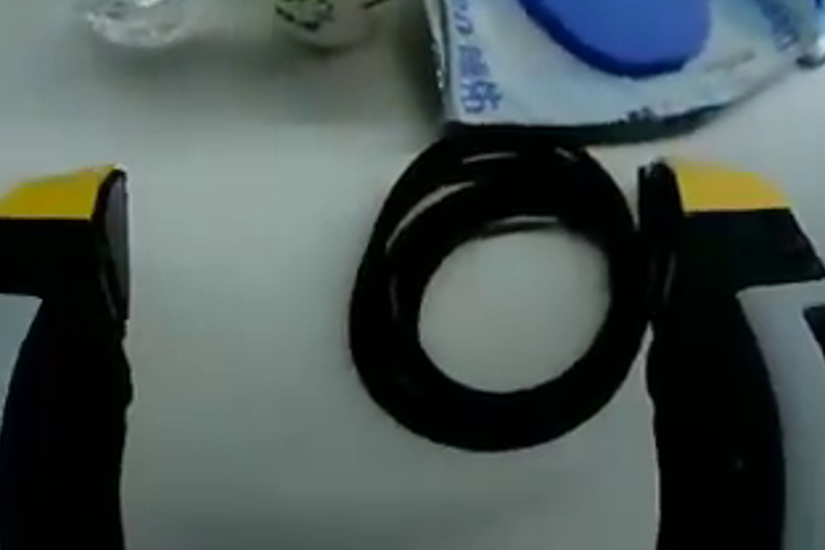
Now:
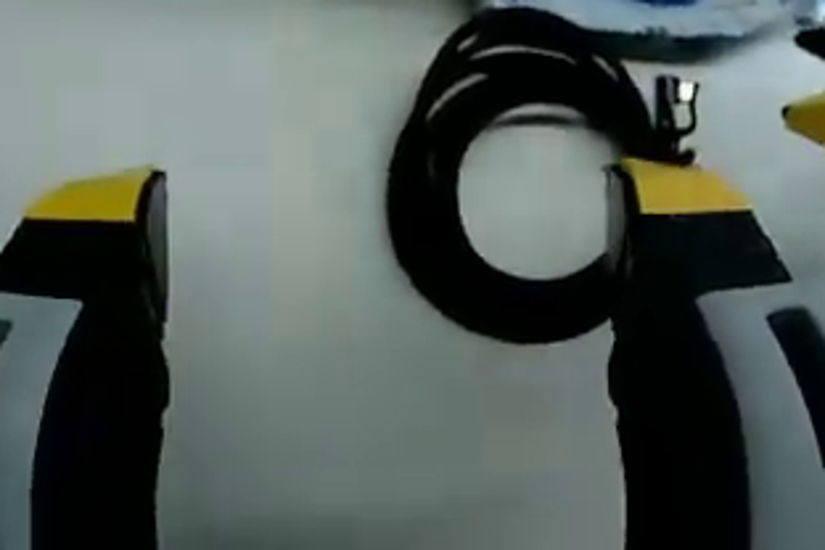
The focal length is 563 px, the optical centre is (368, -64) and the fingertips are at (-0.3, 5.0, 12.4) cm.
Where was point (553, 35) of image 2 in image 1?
[526, 141]
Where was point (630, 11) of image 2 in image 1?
[612, 94]
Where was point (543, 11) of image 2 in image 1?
[511, 122]
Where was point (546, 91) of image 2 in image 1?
[516, 206]
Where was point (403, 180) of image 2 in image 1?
[363, 318]
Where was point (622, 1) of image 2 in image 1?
[604, 81]
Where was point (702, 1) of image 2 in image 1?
[693, 63]
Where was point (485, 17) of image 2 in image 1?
[447, 135]
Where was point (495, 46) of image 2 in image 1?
[467, 156]
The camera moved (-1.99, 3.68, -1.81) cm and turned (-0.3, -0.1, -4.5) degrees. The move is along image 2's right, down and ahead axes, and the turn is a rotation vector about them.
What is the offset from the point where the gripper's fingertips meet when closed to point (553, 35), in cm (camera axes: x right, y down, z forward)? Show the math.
Match in image 1: (526, 141)
Lens distortion: too large to triangulate
Depth ≈ 19.4 cm
Right of the camera ≈ 6.7 cm
Down from the camera ≈ 3.6 cm
From the fingertips = (right, down, depth) - fingertips = (6.7, 3.6, 19.4) - (-0.3, 5.0, 12.4) = (7.0, -1.4, 7.0) cm
Between the fingers? no
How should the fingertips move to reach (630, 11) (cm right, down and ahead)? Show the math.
Match in image 1: (612, 94)
Lens distortion: too large to triangulate
Depth ≈ 22.3 cm
Right of the camera ≈ 11.3 cm
Down from the camera ≈ 3.3 cm
From the fingertips = (right, down, depth) - fingertips = (11.3, 3.3, 22.3) - (-0.3, 5.0, 12.4) = (11.6, -1.7, 9.9) cm
Between the fingers? no
